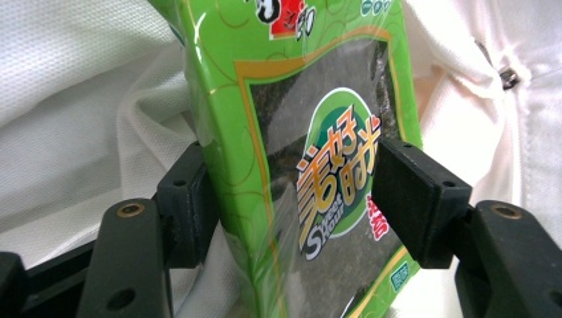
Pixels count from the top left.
Q: What's the camera's distance to the green snack packet at <318, 164>? Measure in millimetres. Tell me briefly.
A: Depth: 86 millimeters.
Q: How much distance separates the camera from pixel <522, 17>? Measure in millimetres. Tell me briefly.
A: About 131 millimeters.
Q: pixel <435, 253> vs pixel <558, 160>, which is further away
Answer in a sentence.
A: Pixel <558, 160>, it's more distant.
